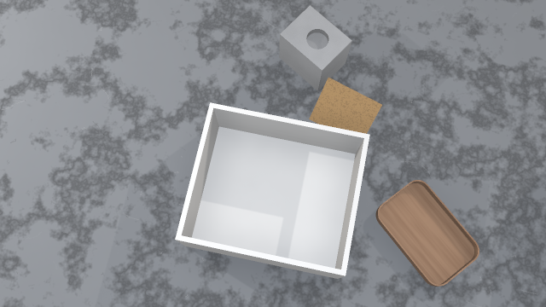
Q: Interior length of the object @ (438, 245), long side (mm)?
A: 106 mm
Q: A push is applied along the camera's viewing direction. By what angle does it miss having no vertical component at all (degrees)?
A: 75 degrees
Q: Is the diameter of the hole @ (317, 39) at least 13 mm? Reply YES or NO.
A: YES
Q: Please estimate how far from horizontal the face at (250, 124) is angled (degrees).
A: 90 degrees
